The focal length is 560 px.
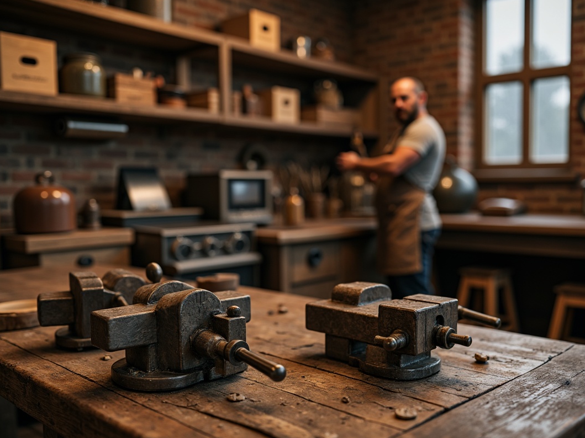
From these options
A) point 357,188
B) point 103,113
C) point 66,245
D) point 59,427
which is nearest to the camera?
point 59,427

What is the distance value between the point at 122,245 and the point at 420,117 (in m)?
1.79

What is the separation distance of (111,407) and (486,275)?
3094 mm

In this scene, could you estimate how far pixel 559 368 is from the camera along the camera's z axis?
1063 millimetres

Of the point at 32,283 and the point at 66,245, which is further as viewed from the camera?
the point at 66,245

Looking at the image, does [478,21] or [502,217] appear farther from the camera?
[478,21]

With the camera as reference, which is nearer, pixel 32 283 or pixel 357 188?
pixel 32 283

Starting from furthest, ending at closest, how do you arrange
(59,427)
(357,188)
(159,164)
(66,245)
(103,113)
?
(357,188), (159,164), (103,113), (66,245), (59,427)

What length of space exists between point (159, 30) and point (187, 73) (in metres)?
0.60

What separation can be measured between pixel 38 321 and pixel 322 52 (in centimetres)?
361

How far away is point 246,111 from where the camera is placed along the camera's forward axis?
3893 mm

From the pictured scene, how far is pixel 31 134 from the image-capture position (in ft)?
10.2

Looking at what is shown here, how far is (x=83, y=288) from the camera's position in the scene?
1180 mm

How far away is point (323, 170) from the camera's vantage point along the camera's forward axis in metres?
4.91

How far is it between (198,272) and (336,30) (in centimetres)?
312

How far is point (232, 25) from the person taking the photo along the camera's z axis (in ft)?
13.0

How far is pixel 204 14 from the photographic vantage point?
4.03m

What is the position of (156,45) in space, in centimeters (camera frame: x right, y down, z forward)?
(-87, -111, 359)

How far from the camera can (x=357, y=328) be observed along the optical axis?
106 centimetres

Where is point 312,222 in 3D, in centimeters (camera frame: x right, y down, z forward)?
(14, 3, 390)

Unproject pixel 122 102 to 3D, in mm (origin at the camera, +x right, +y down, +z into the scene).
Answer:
(-932, -642, 3086)

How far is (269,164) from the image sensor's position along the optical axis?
446cm

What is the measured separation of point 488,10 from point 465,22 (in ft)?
0.76
